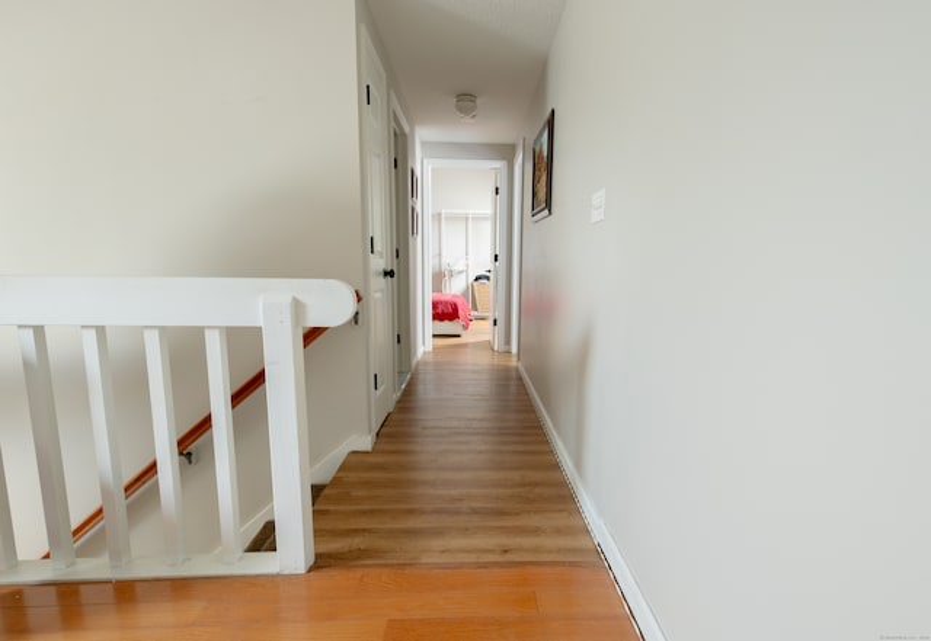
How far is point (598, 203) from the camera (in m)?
1.471
